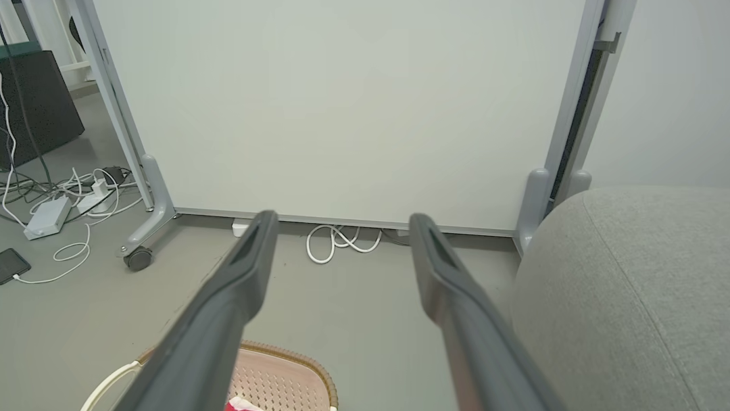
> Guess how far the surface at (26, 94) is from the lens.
58.5 inches
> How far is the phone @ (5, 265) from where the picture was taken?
33.1 inches
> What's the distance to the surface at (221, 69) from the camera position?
27.5 inches
